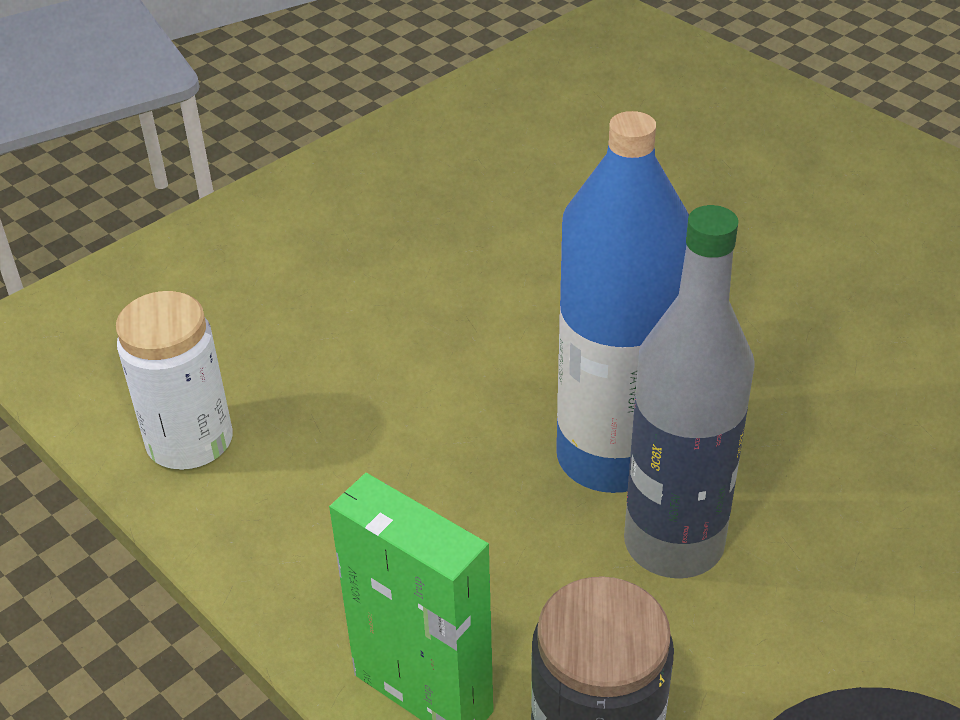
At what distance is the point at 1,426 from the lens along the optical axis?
7.842 ft

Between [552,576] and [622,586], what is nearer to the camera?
[622,586]

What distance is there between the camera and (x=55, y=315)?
1217 mm

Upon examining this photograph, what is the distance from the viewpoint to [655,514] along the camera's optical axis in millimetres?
948

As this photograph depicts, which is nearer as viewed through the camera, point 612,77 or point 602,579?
point 602,579

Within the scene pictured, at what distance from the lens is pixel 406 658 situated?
2.832 ft

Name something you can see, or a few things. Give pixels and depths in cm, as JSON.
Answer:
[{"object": "jar", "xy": [601, 654], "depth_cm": 80.8}, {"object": "bottle", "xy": [613, 298], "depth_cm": 91.3}]

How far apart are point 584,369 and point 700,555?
6.26 inches

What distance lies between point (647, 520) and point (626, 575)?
0.184 ft

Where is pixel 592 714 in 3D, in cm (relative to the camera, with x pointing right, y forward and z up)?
(6.8, 81.0, -21.4)

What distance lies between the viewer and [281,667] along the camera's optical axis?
3.078ft

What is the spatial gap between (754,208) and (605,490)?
401 mm

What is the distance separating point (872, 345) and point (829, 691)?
1.183ft

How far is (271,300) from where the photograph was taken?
4.022 ft

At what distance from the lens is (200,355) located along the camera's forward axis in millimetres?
1006

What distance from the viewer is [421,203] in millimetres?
1329

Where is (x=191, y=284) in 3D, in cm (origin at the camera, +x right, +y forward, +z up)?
(-26.8, 124.5, 7.0)

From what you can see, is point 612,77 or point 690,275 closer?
point 690,275
